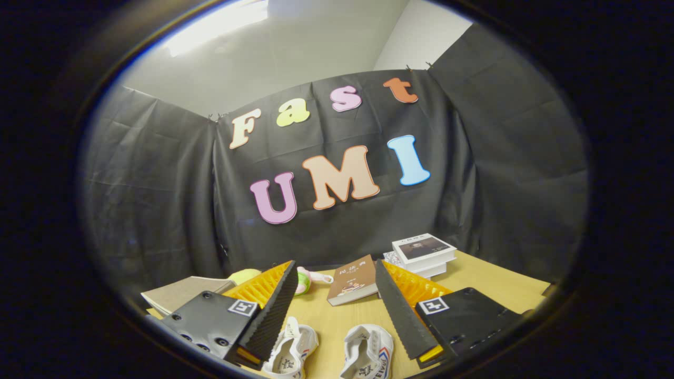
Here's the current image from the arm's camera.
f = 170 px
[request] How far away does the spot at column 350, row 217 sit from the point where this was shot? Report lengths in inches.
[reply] The camera is 36.7 in from the spot at column 350, row 217.
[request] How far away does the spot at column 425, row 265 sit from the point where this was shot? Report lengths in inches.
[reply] The camera is 16.7 in from the spot at column 425, row 265.
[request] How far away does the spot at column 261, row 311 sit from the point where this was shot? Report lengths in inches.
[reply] The camera is 2.4 in from the spot at column 261, row 311.
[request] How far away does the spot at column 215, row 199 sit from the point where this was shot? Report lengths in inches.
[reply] The camera is 39.6 in from the spot at column 215, row 199.
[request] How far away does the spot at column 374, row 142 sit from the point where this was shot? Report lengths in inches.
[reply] The camera is 36.8 in from the spot at column 374, row 142.
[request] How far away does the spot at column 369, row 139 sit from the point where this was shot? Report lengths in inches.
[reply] The camera is 37.0 in from the spot at column 369, row 139.
